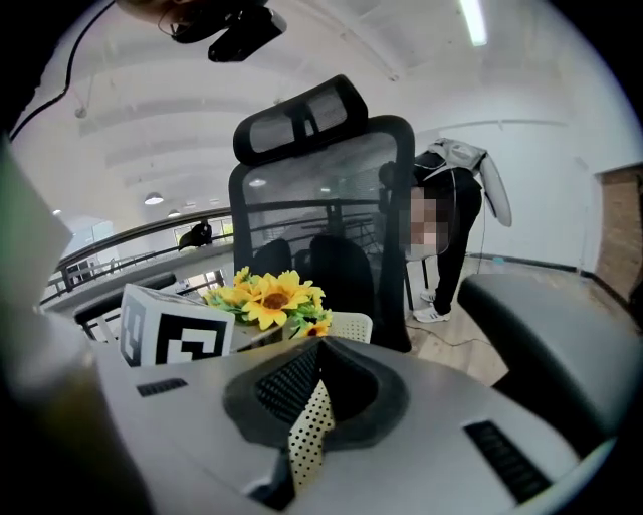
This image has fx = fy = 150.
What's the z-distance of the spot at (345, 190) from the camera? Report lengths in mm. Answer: About 284 millimeters from the camera.
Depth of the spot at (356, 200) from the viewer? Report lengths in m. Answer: That's 0.277 meters.
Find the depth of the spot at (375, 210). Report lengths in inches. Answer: The depth is 10.4 inches.
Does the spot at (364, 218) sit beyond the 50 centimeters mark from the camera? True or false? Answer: False.
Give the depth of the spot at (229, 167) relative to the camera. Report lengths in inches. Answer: 176.4 inches.
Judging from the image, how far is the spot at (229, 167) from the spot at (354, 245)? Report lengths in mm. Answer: Around 6389 millimeters.
